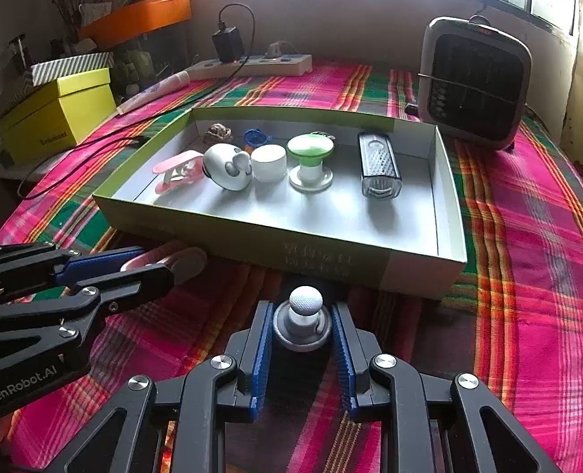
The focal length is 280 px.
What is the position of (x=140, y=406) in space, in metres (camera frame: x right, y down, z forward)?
(-0.041, 0.045, 0.056)

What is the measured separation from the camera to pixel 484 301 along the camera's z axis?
0.129 metres

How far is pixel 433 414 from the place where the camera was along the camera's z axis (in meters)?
0.061

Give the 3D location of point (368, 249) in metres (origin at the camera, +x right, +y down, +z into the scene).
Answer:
(0.034, 0.006, 0.119)

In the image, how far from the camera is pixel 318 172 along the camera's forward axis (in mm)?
198

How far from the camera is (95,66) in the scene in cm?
35.3

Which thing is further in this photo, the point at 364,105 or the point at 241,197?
the point at 364,105

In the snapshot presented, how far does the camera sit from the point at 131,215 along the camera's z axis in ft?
0.518

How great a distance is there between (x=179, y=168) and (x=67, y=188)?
0.636 ft

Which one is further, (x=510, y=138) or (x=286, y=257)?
(x=510, y=138)

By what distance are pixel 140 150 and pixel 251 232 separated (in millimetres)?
148

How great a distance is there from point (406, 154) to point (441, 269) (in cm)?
14.4

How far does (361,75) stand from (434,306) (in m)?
0.423

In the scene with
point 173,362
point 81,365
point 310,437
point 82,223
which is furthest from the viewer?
point 82,223

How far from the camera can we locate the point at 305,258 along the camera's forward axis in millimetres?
136

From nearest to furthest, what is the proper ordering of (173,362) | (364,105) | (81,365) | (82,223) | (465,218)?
(81,365) < (173,362) < (465,218) < (82,223) < (364,105)

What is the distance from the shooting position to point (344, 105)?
30.8cm

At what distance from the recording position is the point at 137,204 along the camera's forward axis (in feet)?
0.480

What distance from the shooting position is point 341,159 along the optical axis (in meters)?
0.222

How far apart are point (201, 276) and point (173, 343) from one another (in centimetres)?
4.4

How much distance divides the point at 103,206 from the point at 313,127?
185 mm

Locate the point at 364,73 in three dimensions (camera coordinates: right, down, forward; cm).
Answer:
(12.8, -29.1, 41.8)

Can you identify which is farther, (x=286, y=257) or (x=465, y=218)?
(x=465, y=218)
